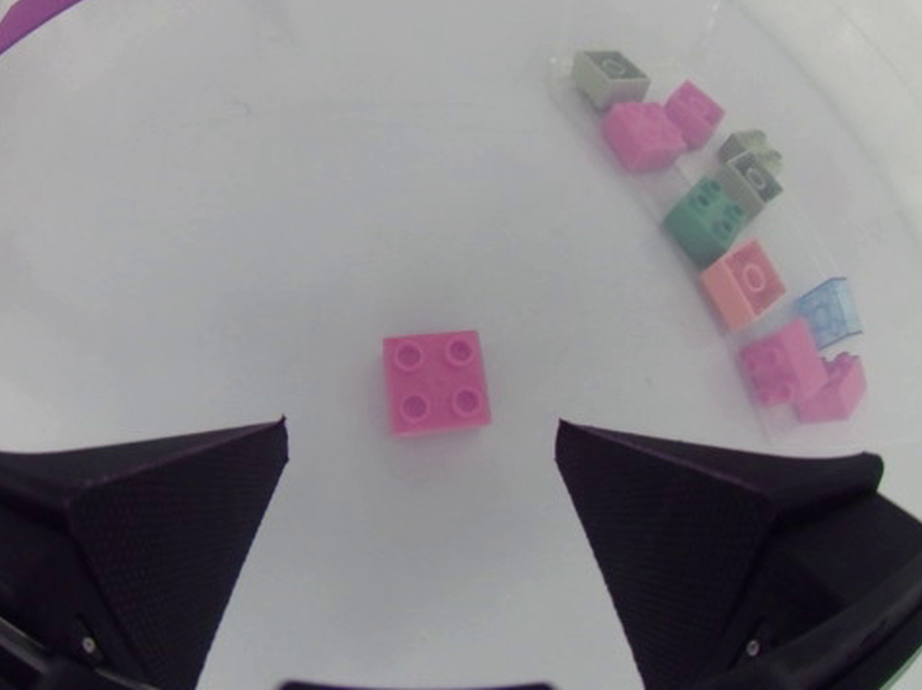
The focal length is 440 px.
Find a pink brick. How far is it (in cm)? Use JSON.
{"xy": [435, 381], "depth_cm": 13.7}
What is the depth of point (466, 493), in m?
0.144
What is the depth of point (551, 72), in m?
0.223
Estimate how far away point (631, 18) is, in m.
0.265
